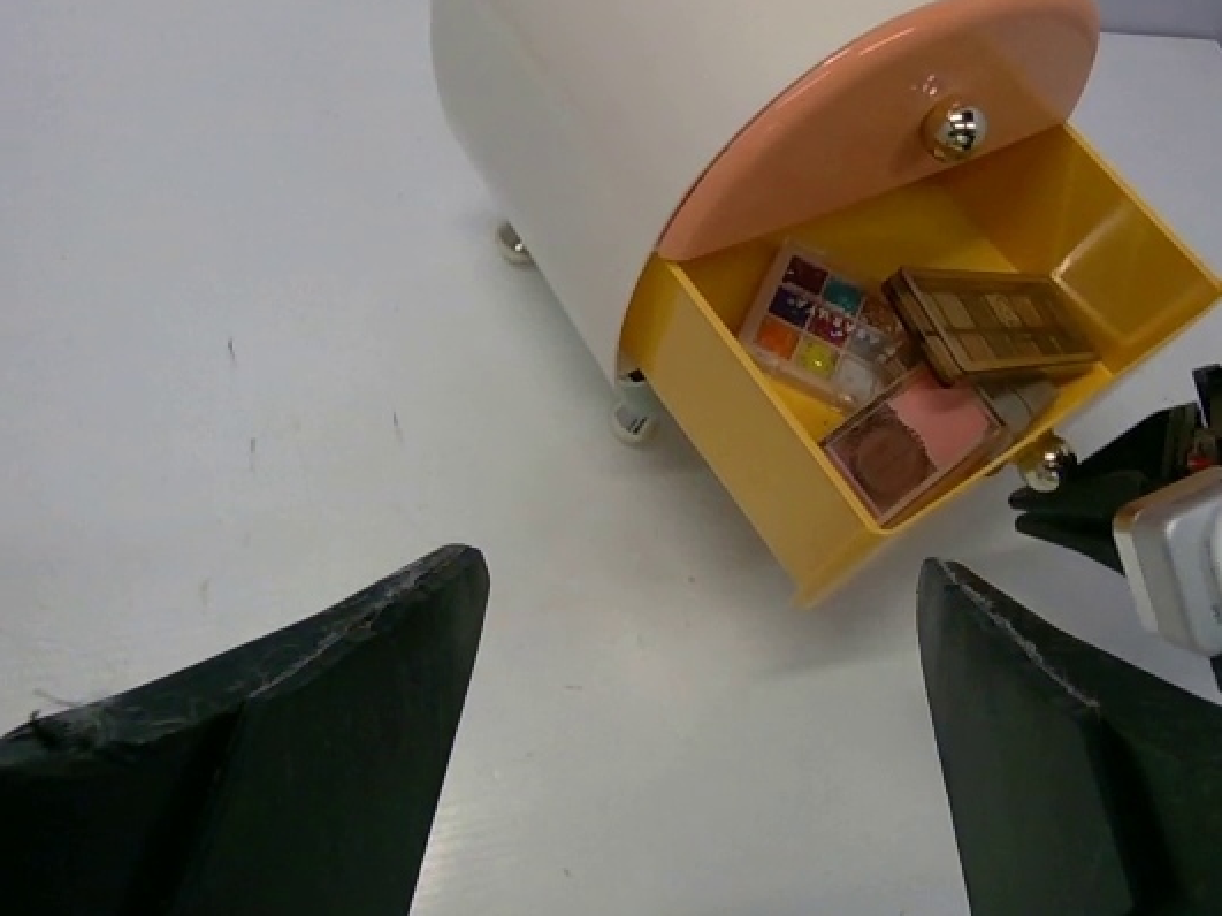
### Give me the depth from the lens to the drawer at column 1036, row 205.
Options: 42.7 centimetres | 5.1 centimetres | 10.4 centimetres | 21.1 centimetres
42.7 centimetres

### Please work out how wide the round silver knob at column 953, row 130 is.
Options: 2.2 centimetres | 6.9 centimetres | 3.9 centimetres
2.2 centimetres

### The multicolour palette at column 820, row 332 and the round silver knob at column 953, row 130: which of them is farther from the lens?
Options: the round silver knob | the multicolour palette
the multicolour palette

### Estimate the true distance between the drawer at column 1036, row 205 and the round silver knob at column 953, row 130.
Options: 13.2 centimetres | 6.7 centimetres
13.2 centimetres

